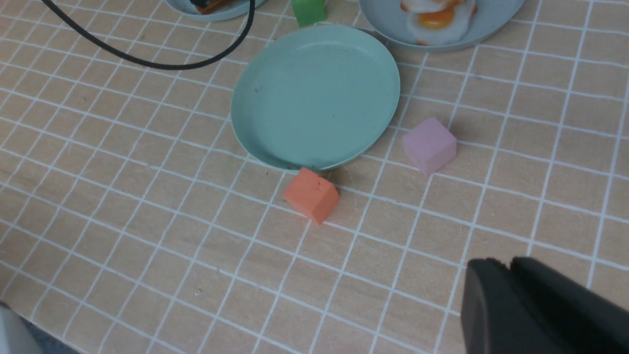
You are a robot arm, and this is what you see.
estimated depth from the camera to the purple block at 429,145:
403 mm
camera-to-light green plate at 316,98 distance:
495 mm
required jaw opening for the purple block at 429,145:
43 mm
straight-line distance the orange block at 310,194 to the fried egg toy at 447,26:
245 mm
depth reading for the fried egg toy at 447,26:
486 mm
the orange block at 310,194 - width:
46 mm
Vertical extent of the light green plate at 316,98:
15 mm
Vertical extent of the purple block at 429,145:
35 mm
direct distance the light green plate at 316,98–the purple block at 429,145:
152 mm
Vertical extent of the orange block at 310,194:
34 mm
